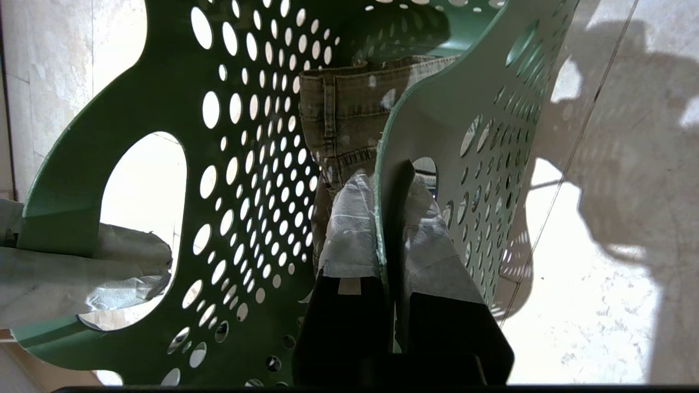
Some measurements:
Q1. Determine the distance from the surface at (80, 218) to the surface at (61, 324). In inches, please. A rough figure will do.
A1. approximately 2 inches

Q2. depth of the surface at (240, 267)
In inches, please. A rough figure will do.
A2. approximately 10 inches

Q3. The surface at (527, 208) is how far from the surface at (240, 267) (inches)? A rough figure will do.
A3. approximately 13 inches

